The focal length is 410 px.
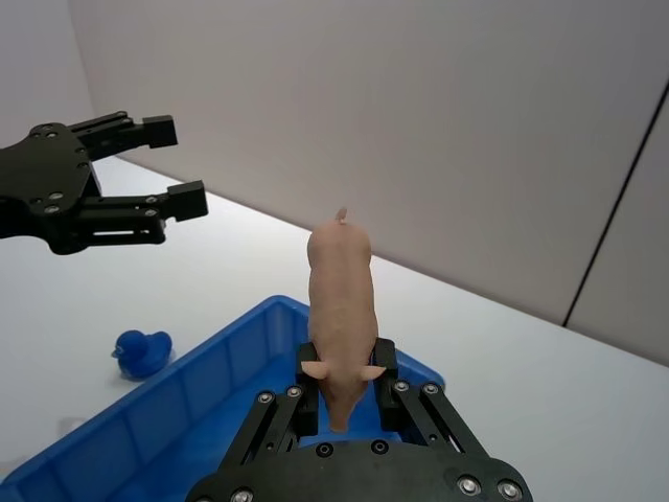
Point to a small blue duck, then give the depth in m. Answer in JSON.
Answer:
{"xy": [141, 352], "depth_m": 0.378}

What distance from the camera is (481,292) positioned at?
533 mm

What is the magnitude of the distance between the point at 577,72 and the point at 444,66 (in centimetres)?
13.0

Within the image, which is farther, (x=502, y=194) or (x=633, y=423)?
(x=502, y=194)

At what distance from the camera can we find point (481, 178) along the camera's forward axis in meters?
0.474

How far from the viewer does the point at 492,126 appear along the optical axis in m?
0.444

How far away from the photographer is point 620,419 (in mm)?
376

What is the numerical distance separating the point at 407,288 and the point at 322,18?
1.160 ft

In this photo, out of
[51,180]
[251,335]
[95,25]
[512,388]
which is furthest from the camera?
[95,25]

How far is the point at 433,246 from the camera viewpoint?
0.546 m

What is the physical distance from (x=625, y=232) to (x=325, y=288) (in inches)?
15.39

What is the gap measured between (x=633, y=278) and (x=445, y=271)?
0.206 m

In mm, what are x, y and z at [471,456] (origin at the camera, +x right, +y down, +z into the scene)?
(34, 50, 100)

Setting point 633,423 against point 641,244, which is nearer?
point 633,423

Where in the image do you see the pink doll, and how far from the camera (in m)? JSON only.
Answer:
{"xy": [340, 283], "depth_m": 0.164}

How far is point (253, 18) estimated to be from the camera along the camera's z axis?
56.0cm

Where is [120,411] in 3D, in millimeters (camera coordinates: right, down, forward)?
(-145, 110, 280)

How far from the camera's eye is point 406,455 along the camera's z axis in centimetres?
10.1

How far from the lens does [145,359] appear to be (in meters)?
0.382
